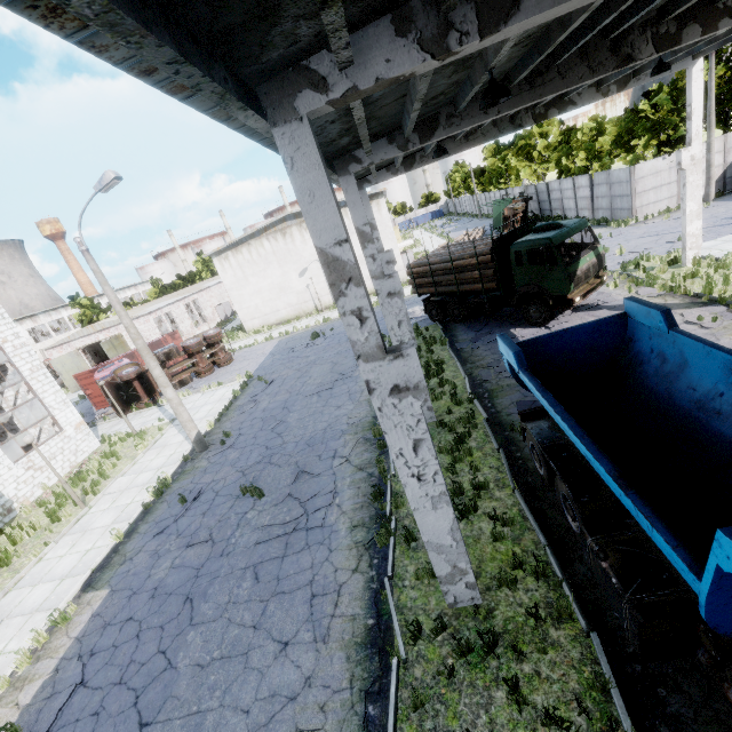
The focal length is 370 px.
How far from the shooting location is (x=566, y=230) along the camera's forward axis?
14.0 metres

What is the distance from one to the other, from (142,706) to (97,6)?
9.68m

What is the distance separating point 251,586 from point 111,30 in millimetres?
9358

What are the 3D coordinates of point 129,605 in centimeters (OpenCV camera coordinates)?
(-577, 585, 894)

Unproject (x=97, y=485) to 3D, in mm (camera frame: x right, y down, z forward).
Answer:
(-11548, 5146, 15758)

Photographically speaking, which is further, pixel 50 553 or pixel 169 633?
pixel 50 553

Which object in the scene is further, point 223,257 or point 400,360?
point 223,257

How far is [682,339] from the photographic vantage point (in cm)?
635

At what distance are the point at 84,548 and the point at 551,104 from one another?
2298 cm

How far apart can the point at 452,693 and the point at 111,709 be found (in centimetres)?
633

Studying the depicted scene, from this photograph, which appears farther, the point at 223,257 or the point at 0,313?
the point at 223,257

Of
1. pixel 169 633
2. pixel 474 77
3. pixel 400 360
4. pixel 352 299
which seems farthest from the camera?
pixel 169 633

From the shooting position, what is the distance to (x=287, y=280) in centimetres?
3381

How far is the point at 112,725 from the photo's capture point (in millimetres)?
6496

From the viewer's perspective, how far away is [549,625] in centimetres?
571

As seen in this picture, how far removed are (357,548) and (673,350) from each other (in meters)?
7.42

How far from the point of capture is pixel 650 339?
23.6 feet

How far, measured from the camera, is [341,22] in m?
2.68

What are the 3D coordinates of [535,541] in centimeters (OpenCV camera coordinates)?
(326, 337, 702)

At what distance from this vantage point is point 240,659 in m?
6.82

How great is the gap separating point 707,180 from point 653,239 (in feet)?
27.6

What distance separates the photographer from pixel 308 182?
3.90 metres

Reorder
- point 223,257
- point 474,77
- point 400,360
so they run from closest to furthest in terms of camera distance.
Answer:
point 400,360
point 474,77
point 223,257
